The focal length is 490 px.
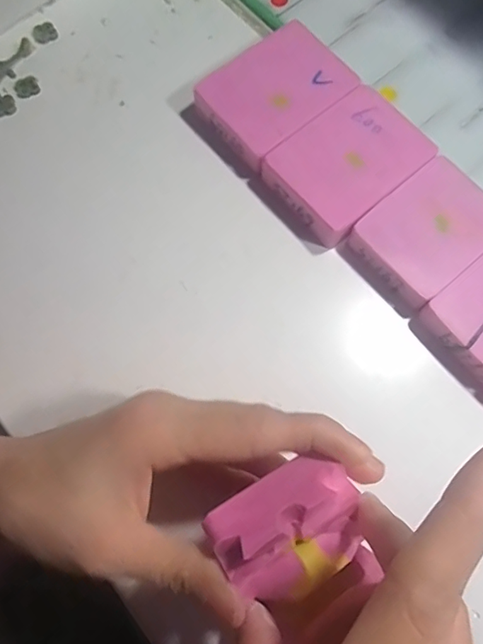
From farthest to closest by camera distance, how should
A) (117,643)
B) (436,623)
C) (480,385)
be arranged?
(117,643) → (480,385) → (436,623)

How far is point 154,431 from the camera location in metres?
0.178

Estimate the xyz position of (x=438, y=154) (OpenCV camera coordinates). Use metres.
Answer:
(0.105, -0.090, 0.264)

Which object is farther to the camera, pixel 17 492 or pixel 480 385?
pixel 480 385

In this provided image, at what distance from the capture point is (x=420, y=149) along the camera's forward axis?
26.3 centimetres

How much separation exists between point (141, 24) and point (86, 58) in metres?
0.041

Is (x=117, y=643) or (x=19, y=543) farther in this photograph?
(x=117, y=643)

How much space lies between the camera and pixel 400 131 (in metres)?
0.265

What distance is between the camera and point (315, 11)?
0.304 m

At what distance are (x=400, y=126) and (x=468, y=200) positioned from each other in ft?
0.176

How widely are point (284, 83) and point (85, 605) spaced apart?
327 mm

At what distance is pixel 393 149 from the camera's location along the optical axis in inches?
10.30

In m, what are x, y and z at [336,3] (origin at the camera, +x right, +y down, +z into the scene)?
(0.059, -0.198, 0.307)

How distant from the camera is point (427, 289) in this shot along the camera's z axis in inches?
9.70

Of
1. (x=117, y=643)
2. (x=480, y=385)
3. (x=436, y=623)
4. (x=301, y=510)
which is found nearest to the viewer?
(x=436, y=623)

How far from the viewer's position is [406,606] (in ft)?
0.372

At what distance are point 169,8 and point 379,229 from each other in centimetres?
20.1

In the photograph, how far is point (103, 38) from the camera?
307mm

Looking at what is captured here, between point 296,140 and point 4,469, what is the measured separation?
0.206 meters

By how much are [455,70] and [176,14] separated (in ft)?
0.577

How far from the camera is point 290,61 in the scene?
0.895 ft

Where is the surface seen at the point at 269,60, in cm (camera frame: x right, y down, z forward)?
(1.5, -14.4, 27.2)

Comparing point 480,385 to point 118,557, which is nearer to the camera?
point 118,557
